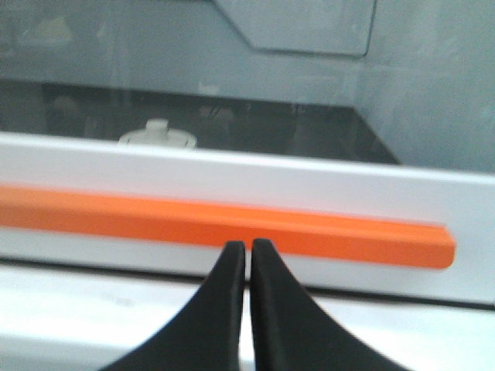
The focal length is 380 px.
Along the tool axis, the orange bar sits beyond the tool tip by 128 mm.
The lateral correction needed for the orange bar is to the left.
